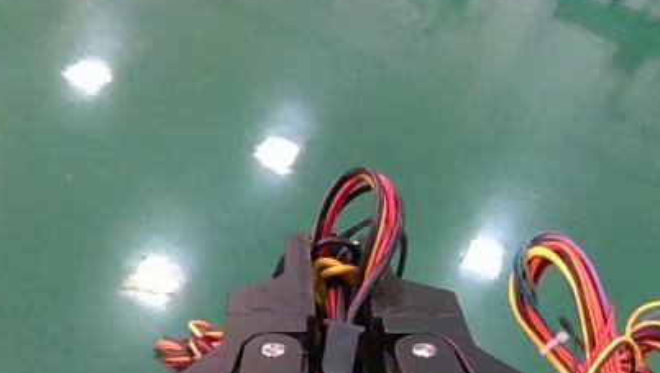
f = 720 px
Pick the farther one: the point at (123,97) or the point at (209,232).
point at (123,97)
Pick the farther one: the point at (25,176) or the point at (389,64).
point at (389,64)
Pick the farther one: the point at (4,211) or the point at (219,109).
point at (219,109)
i need the depth for the point at (452,204)
Answer in feet. Round it. Just the number.
7
need distance the point at (209,232) to the point at (219,109)
Answer in feet. Round it. Just the number.
2
how far away is the point at (25,176) from the point at (452,204)
Answer in feet. Round it. Just the number.
4
